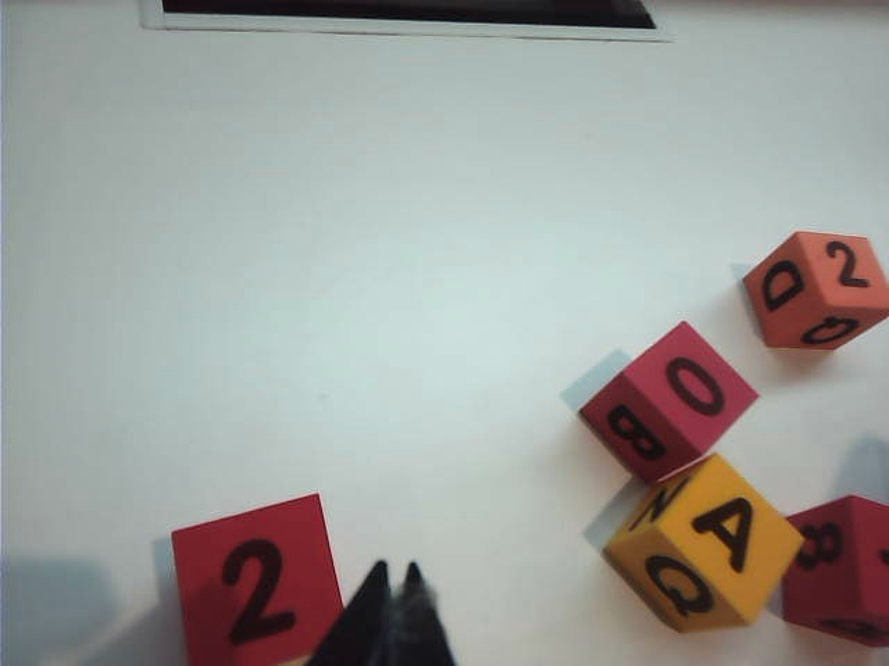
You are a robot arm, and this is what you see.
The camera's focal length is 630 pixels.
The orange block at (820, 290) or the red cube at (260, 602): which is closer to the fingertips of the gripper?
The red cube

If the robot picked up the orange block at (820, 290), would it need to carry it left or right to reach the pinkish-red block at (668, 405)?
Left

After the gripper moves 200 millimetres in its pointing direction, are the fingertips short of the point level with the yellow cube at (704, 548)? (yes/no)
No

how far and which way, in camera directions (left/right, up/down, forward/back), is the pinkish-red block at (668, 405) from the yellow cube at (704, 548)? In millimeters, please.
4 millimetres to the left; 55 millimetres up; 30 millimetres forward

